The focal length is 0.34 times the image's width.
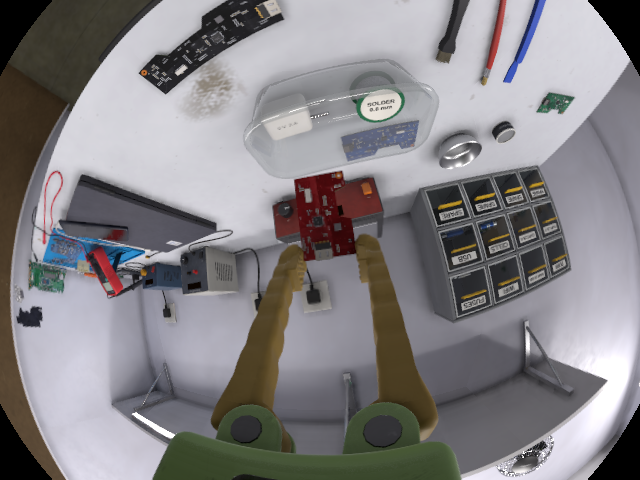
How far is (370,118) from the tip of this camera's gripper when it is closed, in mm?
136

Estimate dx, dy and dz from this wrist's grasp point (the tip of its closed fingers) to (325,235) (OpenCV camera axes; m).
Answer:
(-0.004, -0.016, -0.004)

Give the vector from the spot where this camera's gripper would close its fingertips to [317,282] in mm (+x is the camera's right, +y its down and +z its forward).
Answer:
(-15, 109, 436)

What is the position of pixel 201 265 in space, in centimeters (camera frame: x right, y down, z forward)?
(-32.8, 7.1, 53.5)

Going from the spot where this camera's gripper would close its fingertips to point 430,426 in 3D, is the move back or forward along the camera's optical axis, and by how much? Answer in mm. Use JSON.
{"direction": "back", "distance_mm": 138}

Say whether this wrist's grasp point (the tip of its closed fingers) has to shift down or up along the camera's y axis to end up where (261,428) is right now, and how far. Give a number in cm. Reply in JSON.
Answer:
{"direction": "down", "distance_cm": 3.7}

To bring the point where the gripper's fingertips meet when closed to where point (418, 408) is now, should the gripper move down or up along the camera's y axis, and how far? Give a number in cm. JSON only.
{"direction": "down", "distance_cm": 3.2}

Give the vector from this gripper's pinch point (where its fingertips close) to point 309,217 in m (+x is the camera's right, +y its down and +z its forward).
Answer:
(-0.017, -0.030, 0.000)

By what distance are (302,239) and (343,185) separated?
55mm

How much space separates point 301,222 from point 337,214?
0.03 m

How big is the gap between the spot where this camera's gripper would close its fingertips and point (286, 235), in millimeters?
207

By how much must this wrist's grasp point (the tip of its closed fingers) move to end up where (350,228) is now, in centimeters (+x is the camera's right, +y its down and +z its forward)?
(1.6, -2.1, -0.5)

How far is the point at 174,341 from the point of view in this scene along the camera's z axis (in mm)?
718

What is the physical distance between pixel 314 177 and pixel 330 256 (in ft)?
0.22

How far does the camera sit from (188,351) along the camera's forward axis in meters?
0.69

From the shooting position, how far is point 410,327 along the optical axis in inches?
20.64

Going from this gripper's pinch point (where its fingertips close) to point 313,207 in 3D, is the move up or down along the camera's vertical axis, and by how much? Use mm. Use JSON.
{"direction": "up", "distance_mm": 38}

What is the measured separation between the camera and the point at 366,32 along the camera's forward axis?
11.3cm

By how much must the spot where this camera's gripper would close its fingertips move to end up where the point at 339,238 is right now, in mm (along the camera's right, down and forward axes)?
(7, -13, -5)

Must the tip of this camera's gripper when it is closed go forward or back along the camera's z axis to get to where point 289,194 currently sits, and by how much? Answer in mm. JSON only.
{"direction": "forward", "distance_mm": 202}
